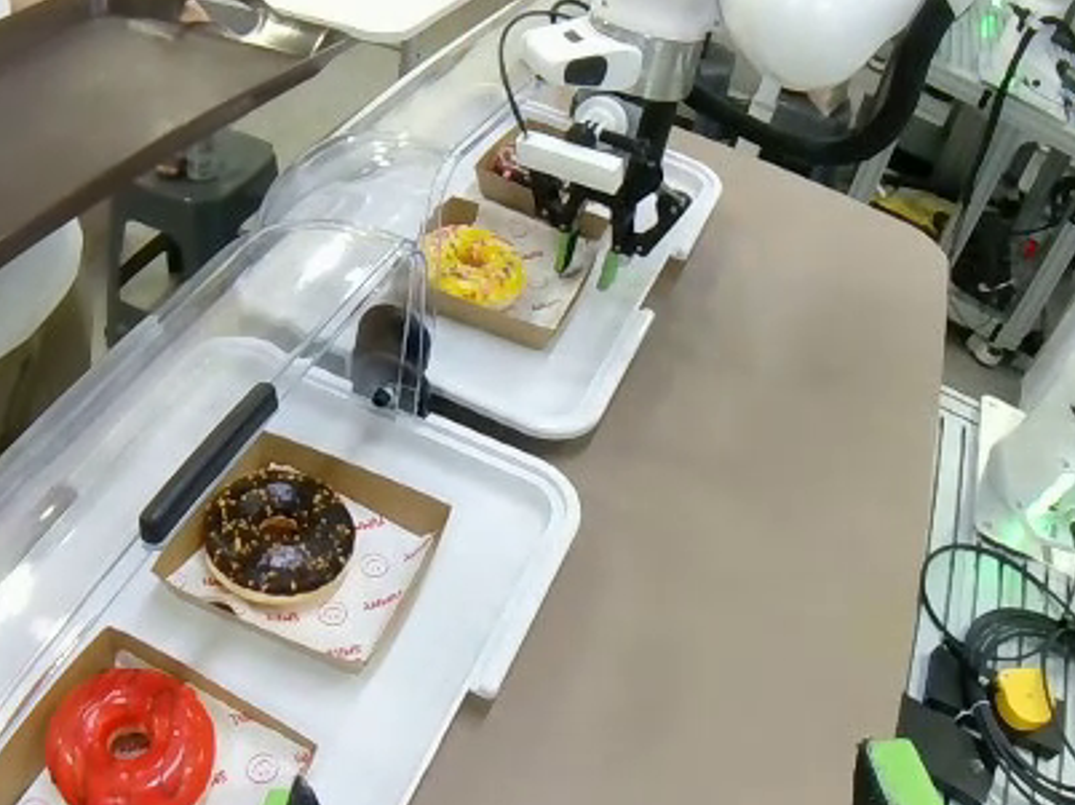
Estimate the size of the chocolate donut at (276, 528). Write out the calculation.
Real size ≈ 9.1 cm
Opposite edges: (204, 534), (354, 534)
Apparent size = 354 − 204 = 150 px
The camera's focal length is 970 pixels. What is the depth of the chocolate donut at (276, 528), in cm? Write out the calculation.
Distance from the camera = focal length × real size ÷ apparent size = 970 × 9.1 ÷ 150 = 58.8 cm
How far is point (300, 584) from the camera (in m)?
0.561
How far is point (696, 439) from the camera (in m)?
0.737
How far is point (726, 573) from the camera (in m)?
0.660
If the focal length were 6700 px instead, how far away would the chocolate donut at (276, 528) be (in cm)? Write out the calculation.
Distance from the camera = focal length × real size ÷ apparent size = 6700 × 9.1 ÷ 150 = 406.5 cm
